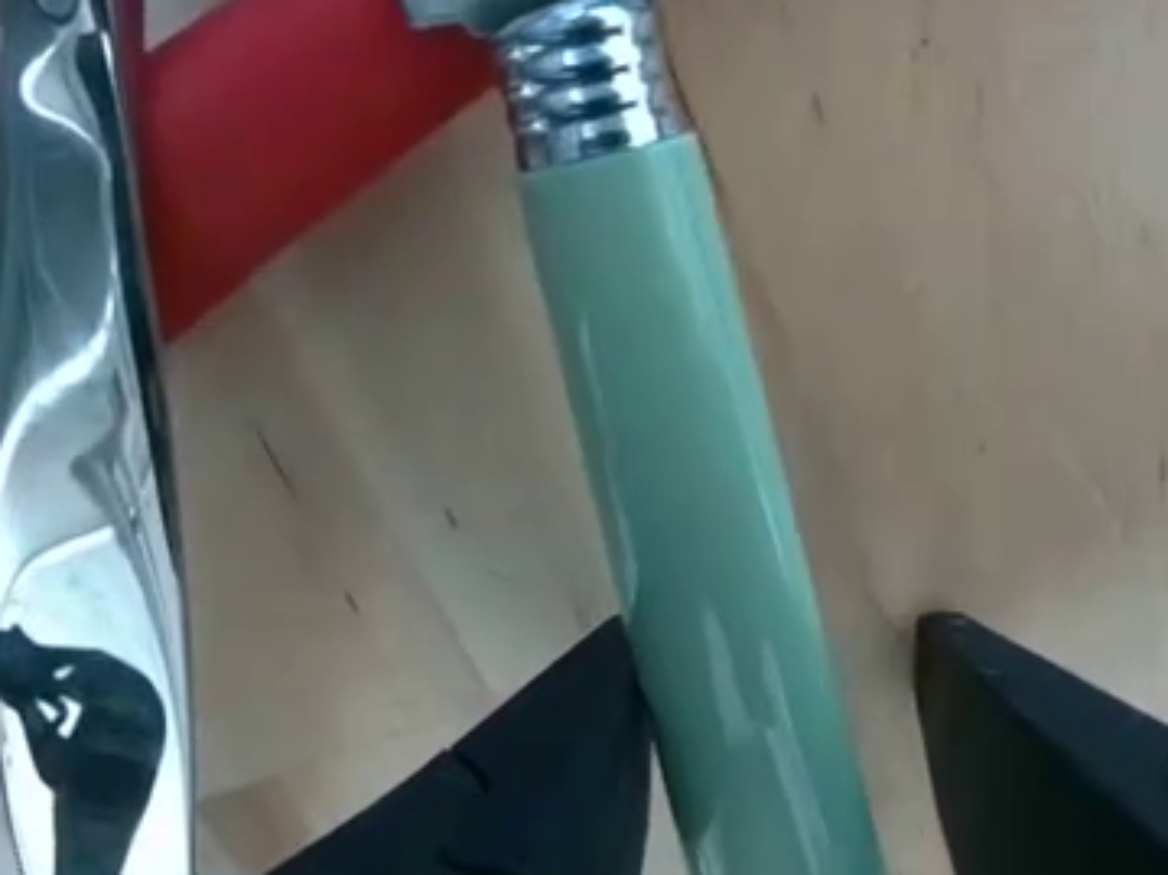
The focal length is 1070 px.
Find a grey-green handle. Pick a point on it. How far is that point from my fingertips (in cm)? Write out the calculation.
Where the fingertips would meet: pixel (813, 670), depth ~ 10.9 cm
Grey-green handle: pixel (626, 229), depth ~ 7.5 cm
Ahead = object depth - fingertip depth = 7.5 - 10.9 = -3.4 cm
Right of the fingertips ~ -1.7 cm
Down from the fingertips ~ -3.7 cm
Distance = sqrt(ahead**2 + right**2 + down**2) = sqrt((-3.4)**2 + (-1.7)**2 + (-3.7)**2) = 5.3 cm
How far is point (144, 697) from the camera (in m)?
0.09
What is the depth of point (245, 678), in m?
0.12
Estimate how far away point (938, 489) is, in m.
0.10
